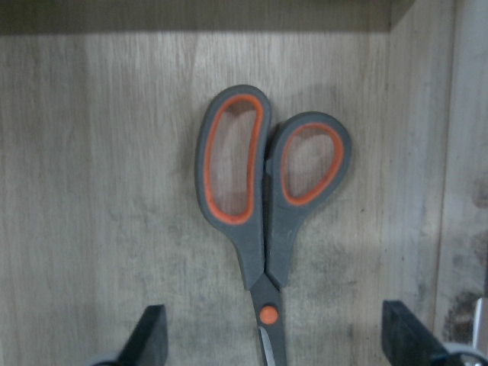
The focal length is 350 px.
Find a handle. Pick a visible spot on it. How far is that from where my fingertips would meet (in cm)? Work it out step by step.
Where the fingertips would meet: at (271, 311), depth ≈ 16.0 cm
Handle: at (242, 228), depth ≈ 18.0 cm
Ahead = object depth - fingertip depth = 18.0 - 16.0 = 2.0 cm
Right of the fingertips ≈ -1.3 cm
Down from the fingertips ≈ -3.5 cm
Total distance = √(ahead² + right² + down²) = √(2.0² + (-1.3)² + (-3.5)²) = 4.2 cm
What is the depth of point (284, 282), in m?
0.188
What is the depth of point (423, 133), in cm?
16.4
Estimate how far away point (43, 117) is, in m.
0.172
